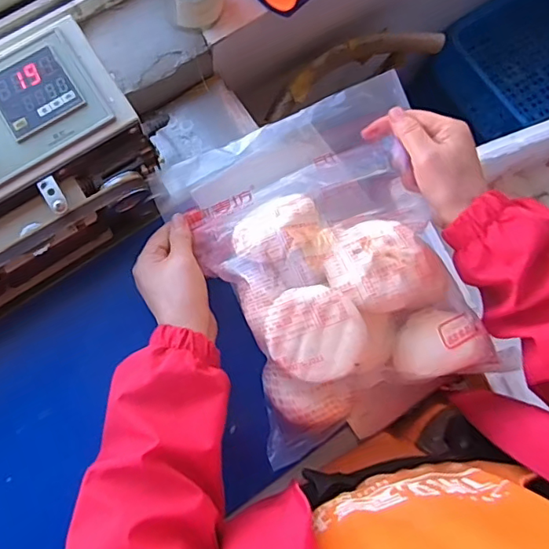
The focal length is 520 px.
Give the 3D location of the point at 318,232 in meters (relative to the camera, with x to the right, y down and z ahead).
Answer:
(0.035, -0.038, 0.454)

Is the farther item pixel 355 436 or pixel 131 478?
pixel 355 436

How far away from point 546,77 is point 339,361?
1.308 m

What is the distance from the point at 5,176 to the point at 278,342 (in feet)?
0.909

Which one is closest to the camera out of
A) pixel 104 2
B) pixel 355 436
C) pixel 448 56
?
pixel 355 436

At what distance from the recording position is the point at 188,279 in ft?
1.489

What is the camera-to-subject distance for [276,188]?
50.3cm

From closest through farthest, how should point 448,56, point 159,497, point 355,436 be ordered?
point 159,497
point 355,436
point 448,56

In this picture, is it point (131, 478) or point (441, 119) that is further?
point (441, 119)

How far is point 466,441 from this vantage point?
1.612ft

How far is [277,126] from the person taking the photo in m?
0.485

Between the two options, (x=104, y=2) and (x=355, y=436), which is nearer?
(x=355, y=436)

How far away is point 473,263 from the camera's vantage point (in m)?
0.452

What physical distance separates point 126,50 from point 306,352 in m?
0.486

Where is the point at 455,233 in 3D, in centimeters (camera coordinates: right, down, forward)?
(14.8, -3.7, 45.9)

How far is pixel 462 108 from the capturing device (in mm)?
1361

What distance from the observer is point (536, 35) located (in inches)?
55.51

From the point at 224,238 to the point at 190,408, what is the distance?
15.9 centimetres

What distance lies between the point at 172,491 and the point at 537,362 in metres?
0.285

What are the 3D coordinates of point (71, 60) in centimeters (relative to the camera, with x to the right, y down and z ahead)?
(-18.8, -19.8, 44.3)

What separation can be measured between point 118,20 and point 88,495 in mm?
592

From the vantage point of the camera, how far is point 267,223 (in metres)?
0.452

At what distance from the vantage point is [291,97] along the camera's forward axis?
33.62 inches
